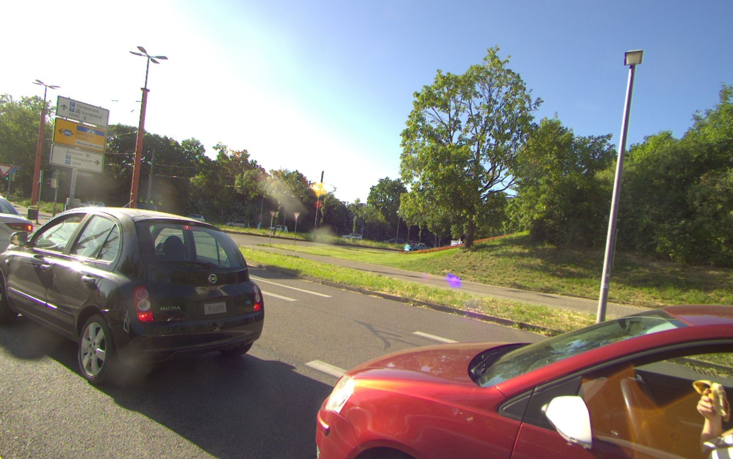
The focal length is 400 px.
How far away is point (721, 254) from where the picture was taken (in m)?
15.9

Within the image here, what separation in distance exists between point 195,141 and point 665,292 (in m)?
76.3

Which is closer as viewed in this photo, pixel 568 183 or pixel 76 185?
pixel 568 183

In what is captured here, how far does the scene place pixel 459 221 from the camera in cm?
4145

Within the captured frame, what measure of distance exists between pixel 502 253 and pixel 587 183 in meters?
5.32

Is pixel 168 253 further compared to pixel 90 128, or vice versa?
pixel 90 128

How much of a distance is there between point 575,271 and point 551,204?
19.2 feet

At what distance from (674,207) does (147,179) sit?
67342 mm

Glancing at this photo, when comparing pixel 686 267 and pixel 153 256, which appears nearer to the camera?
pixel 153 256

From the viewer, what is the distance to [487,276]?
1864 centimetres

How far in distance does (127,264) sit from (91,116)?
71.5 ft

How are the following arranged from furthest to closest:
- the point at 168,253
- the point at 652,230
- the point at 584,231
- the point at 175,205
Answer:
1. the point at 175,205
2. the point at 584,231
3. the point at 652,230
4. the point at 168,253

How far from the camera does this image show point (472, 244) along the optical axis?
79.7 feet

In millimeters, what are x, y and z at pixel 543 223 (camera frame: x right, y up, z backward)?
(9993, 320, -22246)

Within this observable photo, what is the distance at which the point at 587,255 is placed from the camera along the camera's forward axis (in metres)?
18.9

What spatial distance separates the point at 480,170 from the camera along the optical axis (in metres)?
19.6

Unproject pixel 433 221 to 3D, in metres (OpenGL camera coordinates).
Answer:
(7.16, 0.84, -41.83)

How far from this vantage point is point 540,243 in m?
21.8

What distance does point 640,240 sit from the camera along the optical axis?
58.5 feet

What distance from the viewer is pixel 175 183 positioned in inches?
2521

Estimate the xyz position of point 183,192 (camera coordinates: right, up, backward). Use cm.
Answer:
(-3039, 587, -6616)

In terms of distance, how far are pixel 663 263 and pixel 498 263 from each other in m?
6.96

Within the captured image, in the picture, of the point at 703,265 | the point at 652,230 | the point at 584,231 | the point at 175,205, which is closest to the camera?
the point at 703,265
